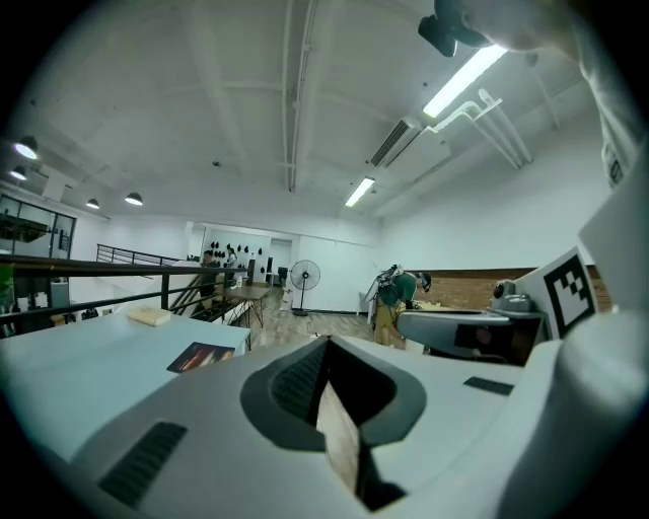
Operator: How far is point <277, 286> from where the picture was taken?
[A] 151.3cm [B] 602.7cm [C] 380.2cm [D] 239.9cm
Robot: [B]
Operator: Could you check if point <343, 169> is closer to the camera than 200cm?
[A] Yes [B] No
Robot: [B]
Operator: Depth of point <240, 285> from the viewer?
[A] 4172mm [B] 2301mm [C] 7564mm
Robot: [B]
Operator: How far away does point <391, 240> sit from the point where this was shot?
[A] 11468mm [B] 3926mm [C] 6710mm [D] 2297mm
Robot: [B]
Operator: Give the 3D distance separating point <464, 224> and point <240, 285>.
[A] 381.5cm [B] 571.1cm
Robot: [A]
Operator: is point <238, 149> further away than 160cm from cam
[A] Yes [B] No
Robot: [A]
